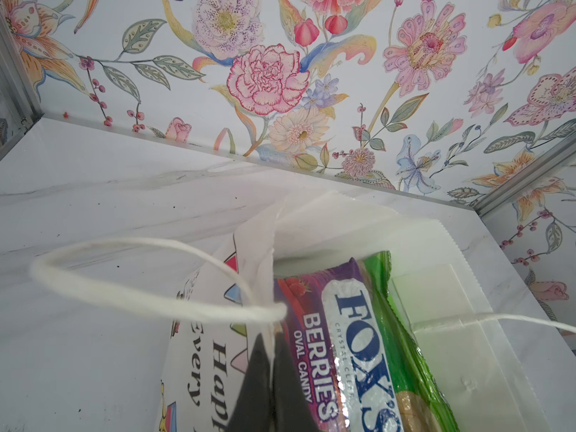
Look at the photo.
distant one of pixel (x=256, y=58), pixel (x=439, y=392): pixel (x=256, y=58)
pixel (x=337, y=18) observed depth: 41.7 centimetres
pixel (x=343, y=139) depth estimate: 60.0 centimetres
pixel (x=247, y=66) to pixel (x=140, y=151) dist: 26.1 centimetres
